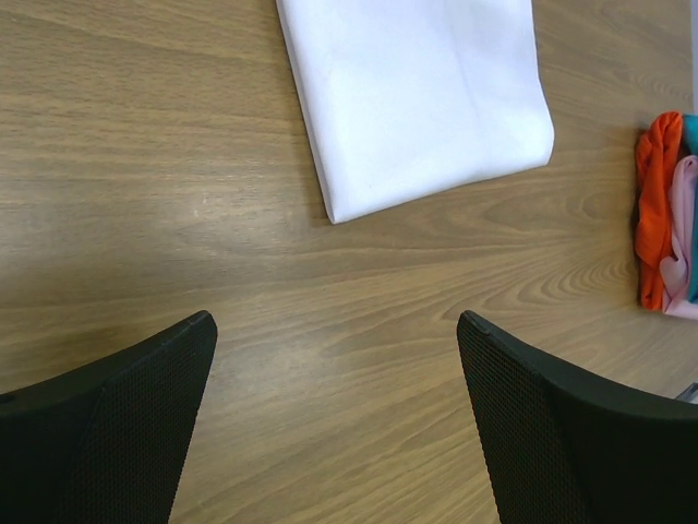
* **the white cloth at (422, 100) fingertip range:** 16 centimeters.
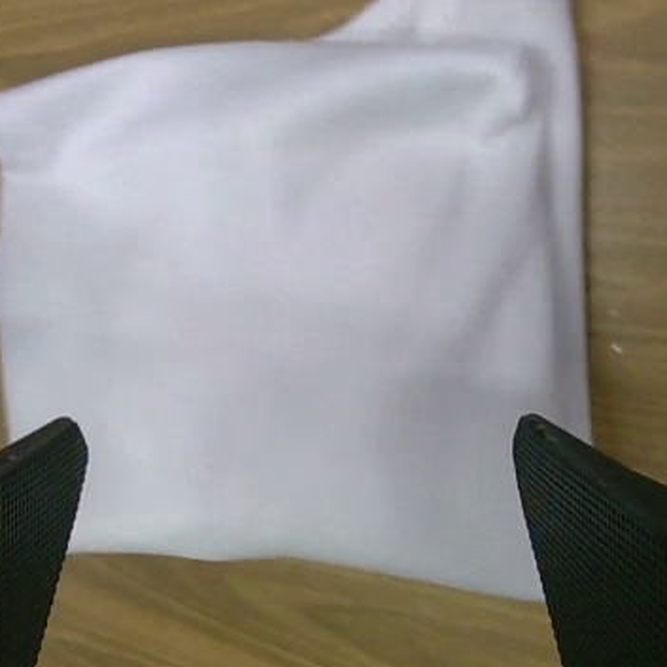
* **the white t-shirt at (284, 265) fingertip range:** 12 centimeters.
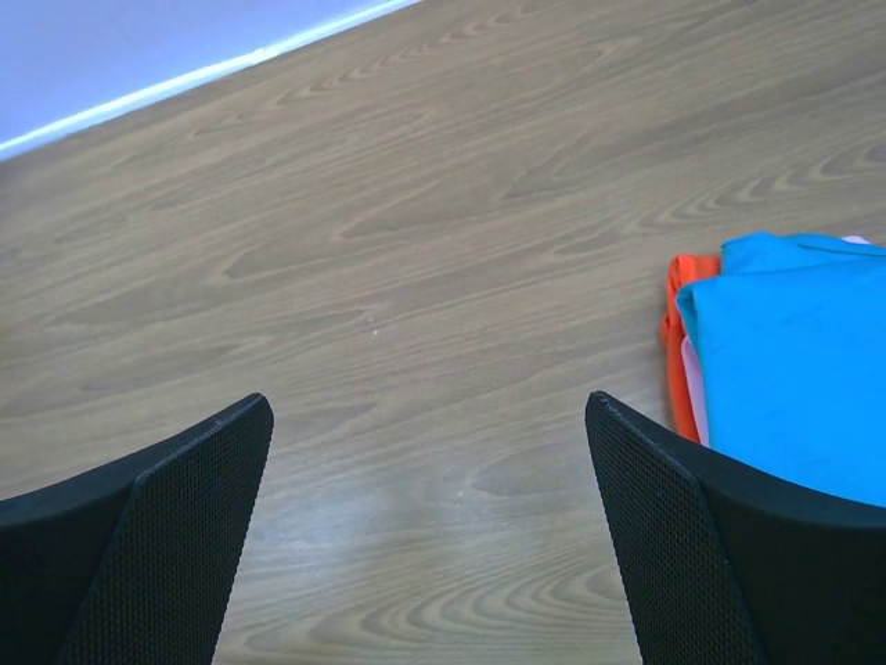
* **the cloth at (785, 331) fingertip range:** 19 centimeters.
